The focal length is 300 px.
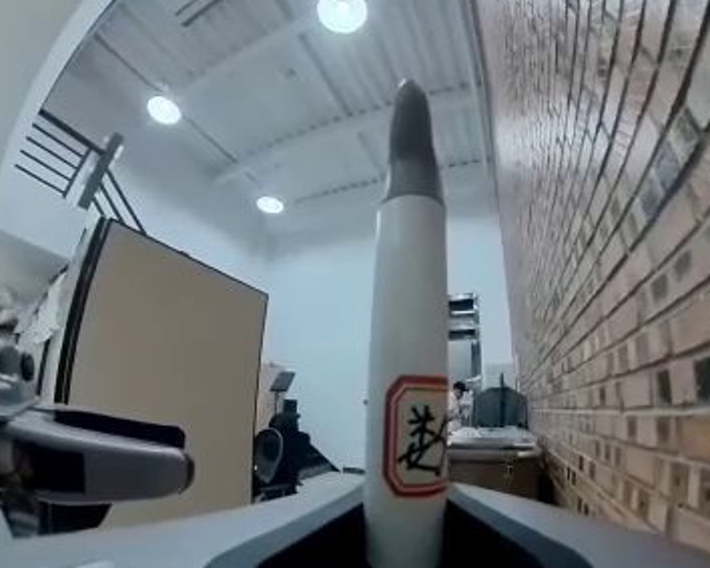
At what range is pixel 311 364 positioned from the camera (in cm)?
580.9

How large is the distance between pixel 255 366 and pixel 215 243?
5.268m

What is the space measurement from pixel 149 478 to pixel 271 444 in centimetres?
246.4

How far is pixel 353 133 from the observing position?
5.229 m

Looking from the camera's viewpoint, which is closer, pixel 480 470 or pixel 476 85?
pixel 480 470

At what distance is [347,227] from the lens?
6510 mm

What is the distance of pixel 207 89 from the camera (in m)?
4.458

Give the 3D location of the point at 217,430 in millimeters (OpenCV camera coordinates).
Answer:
(-663, 654, 1274)

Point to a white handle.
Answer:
[408,412]

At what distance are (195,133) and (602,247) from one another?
6586 millimetres

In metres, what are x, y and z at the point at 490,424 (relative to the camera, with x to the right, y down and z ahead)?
(1.047, 1.091, 2.034)

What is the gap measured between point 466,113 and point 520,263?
360.0 cm

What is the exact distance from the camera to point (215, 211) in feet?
20.448

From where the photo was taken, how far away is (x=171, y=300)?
1.230 metres

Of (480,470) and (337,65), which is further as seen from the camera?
(337,65)

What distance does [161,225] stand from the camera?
5.137m

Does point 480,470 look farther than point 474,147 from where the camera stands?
No

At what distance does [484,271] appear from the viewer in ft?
15.962
